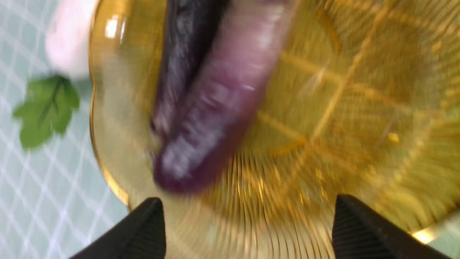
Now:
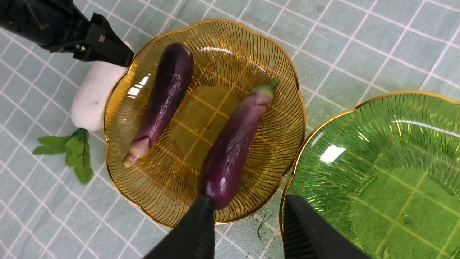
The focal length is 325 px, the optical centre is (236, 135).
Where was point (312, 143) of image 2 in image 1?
out of view
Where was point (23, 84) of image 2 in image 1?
[25, 54]
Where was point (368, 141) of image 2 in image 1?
out of view
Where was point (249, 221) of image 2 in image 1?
out of view
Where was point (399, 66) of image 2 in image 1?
out of view
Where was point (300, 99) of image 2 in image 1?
out of view
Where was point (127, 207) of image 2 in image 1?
hidden
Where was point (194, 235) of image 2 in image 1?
on the gripper
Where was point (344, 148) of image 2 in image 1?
out of view
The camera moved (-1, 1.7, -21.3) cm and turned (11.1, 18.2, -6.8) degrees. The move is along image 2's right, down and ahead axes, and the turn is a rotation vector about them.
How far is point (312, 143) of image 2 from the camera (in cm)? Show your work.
In image 1: out of view, so can't triangulate
Depth ≈ 33.7 cm
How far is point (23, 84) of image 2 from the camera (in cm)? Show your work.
In image 1: (25, 54)
Lens distortion: small
Without the rotation = (25, 54) rotated by (-11.1, -18.2, 6.8) degrees = (-139, 66)
Parallax in x = -139 − 23 = -162 px
Pixels from centre = -139 − 236 = -375 px
Depth = (focal length × move right − pixels from centre × move ahead) ÷ parallax = (325 × (-1) − (-375) × (-21.3)) ÷ (-162) = (-325 − 7987.5) ÷ (-162) = -8312.5 ÷ (-162) = 51.3 cm
